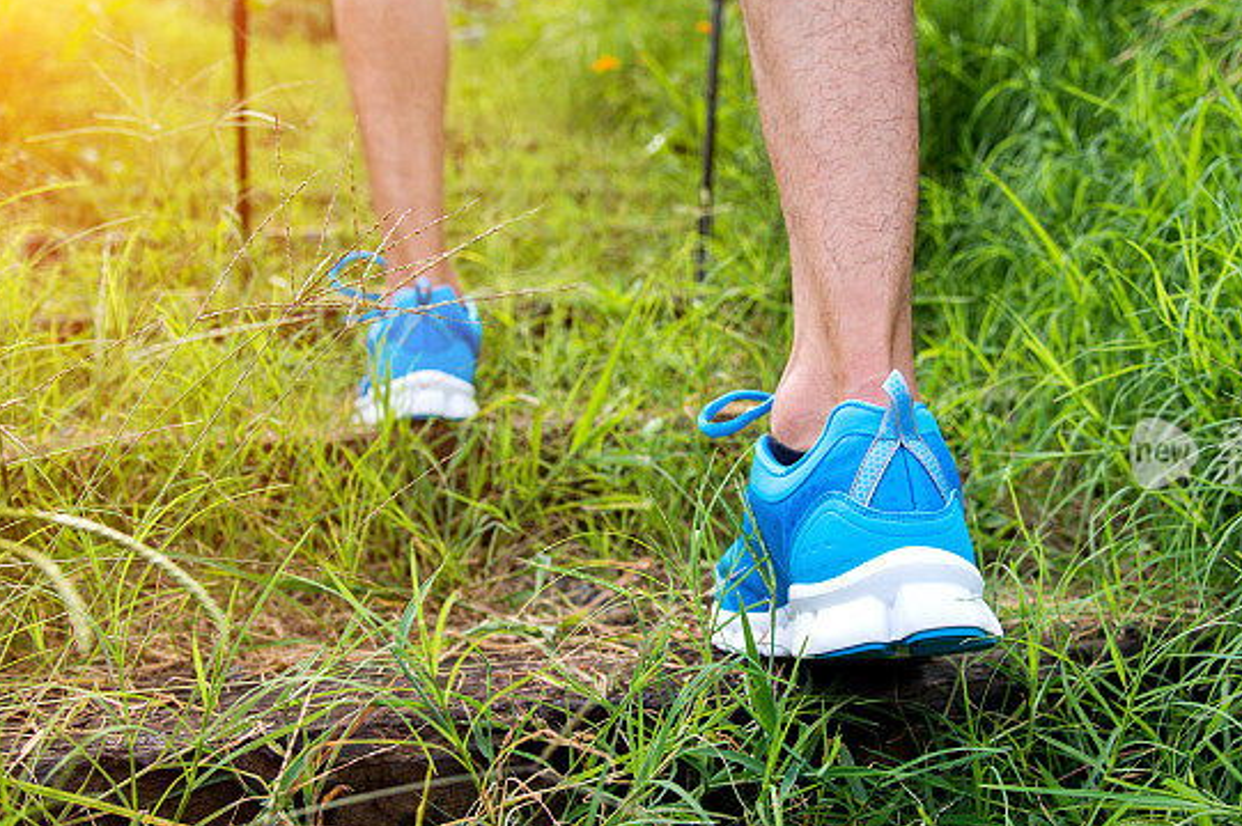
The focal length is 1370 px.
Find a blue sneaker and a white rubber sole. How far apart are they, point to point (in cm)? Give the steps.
Blue sneaker: at (850, 540), depth ≈ 54.6 cm
White rubber sole: at (871, 611), depth ≈ 52.8 cm
Gap across the image ≈ 2.7 cm
Depth gap = 54.6 − 52.8 = 1.8 cm
Straight-line distance = √(gap across the image² + depth gap²) = √(2.7² + 1.8²) = 3.2 cm
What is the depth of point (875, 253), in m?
0.561
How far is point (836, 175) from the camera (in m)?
0.561
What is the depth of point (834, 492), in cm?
55.7
